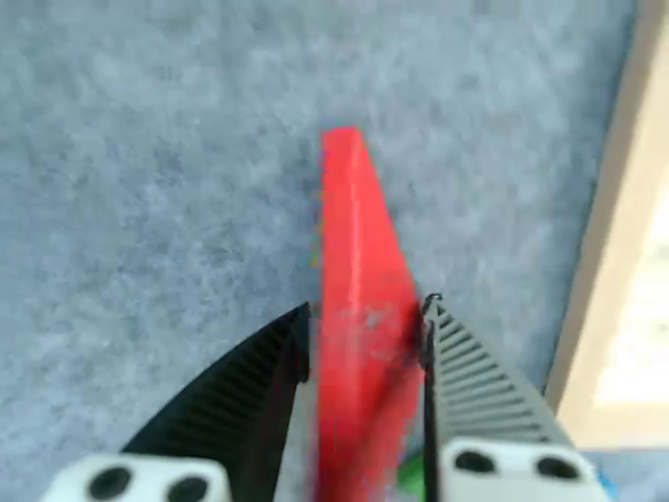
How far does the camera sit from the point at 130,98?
0.308ft

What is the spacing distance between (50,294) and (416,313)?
9.1 cm

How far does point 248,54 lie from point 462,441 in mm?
79

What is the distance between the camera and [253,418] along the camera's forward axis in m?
0.090

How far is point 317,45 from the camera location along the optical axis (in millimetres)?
90

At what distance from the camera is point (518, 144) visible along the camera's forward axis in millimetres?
100

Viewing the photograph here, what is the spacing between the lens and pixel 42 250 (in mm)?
111

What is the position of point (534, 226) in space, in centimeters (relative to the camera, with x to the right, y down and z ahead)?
(4.7, -0.6, 11.0)

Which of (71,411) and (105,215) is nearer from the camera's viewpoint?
(105,215)

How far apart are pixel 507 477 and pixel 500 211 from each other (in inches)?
2.29

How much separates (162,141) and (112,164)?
12mm

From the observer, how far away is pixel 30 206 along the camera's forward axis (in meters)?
0.105

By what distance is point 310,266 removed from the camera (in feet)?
0.376

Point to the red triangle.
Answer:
[361, 252]

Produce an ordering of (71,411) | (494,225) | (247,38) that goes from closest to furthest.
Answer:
(247,38)
(494,225)
(71,411)

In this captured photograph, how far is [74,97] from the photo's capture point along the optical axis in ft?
0.307

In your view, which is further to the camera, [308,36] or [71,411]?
[71,411]

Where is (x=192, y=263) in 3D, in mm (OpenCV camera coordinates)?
(-34, 3, 113)
